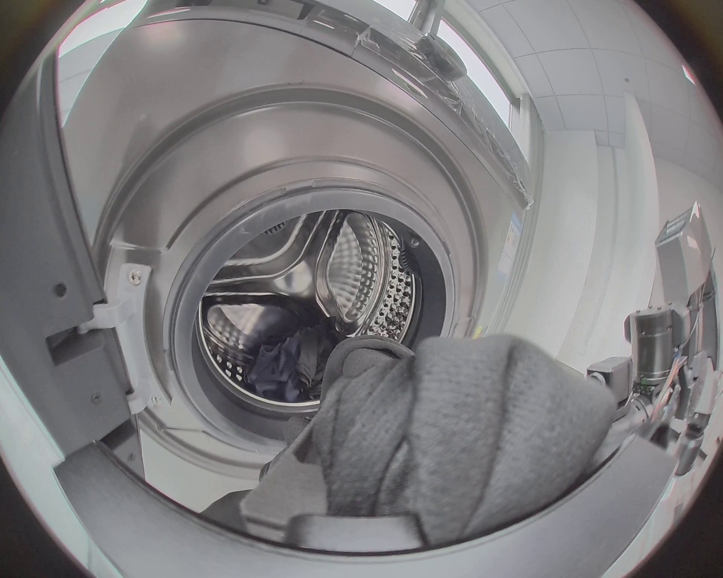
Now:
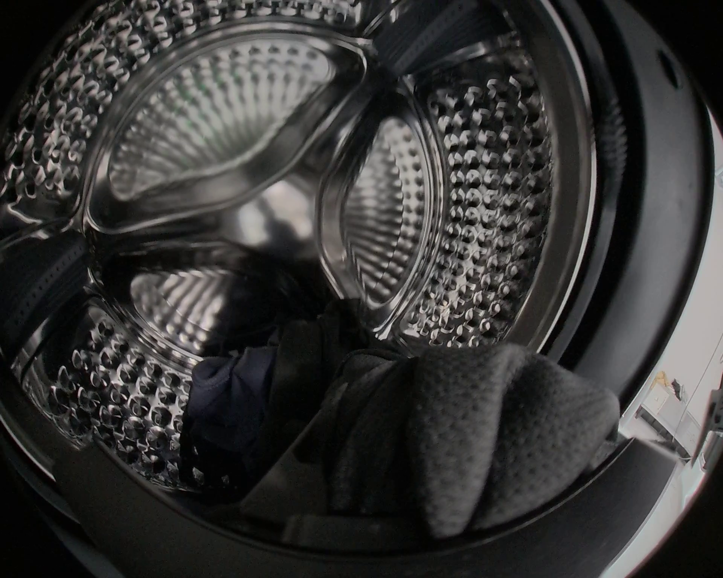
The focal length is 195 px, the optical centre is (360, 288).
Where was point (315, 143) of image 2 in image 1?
[310, 242]
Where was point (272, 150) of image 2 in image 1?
[291, 249]
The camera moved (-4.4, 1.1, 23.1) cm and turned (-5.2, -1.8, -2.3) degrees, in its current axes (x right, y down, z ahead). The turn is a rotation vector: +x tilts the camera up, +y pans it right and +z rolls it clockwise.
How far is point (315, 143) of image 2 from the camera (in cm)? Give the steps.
In image 1: (310, 242)
Lens distortion: too large to triangulate
Depth ≈ 17.2 cm
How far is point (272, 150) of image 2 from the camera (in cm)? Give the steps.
In image 1: (291, 249)
Lens distortion: too large to triangulate
Depth ≈ 15.5 cm
